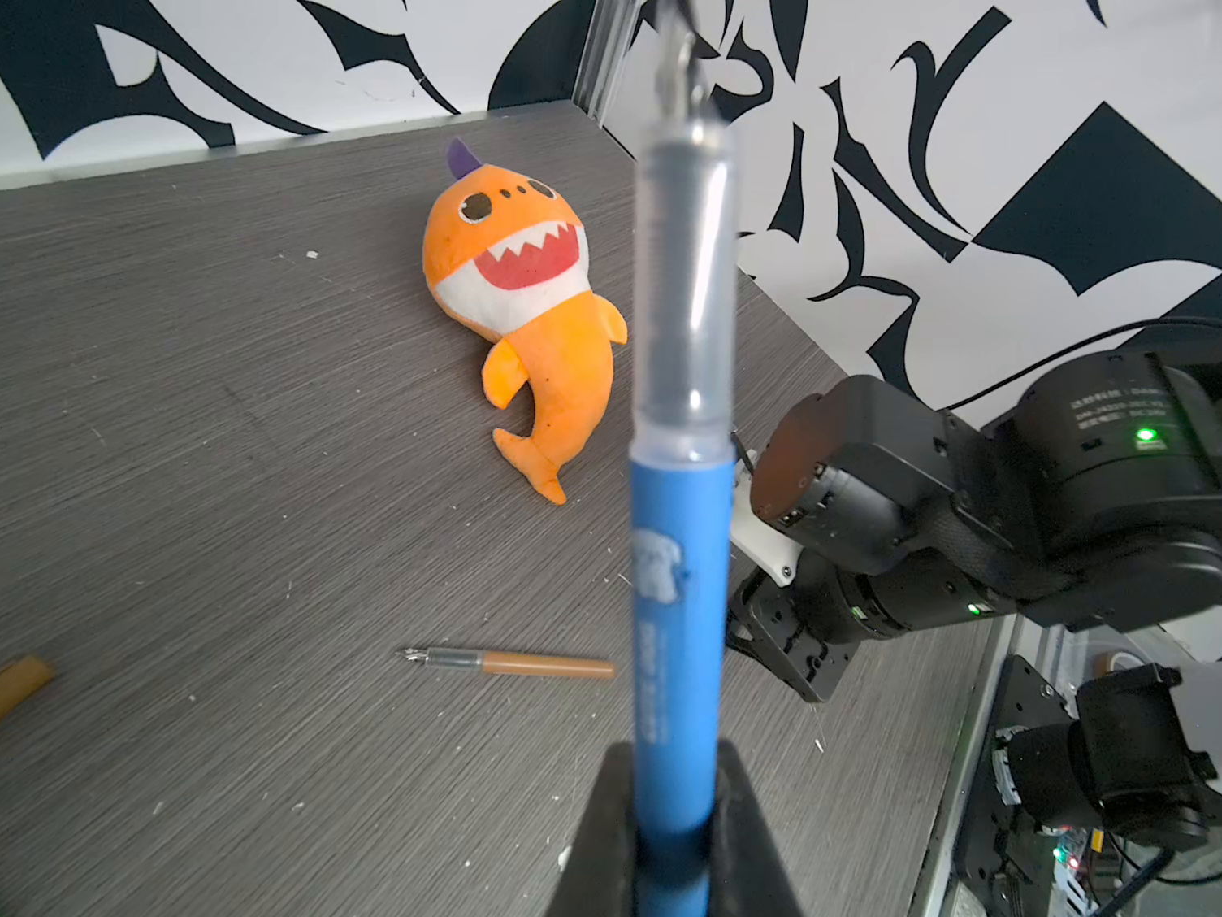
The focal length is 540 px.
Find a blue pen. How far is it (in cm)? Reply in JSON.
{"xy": [692, 333], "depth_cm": 5.4}
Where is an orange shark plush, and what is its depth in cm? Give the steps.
Position in the image: (503, 235)
Edges: (457, 139), (585, 442)
Apparent span = sqrt((585 - 457)^2 + (442 - 139)^2) = 329 px
Real span ≈ 23.0 cm
Distance = focal length * real span / apparent span = 540 * 23.0 / 329 = 37.8 cm
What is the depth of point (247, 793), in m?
0.252
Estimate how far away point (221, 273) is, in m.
0.374
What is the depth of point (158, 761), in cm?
24.5
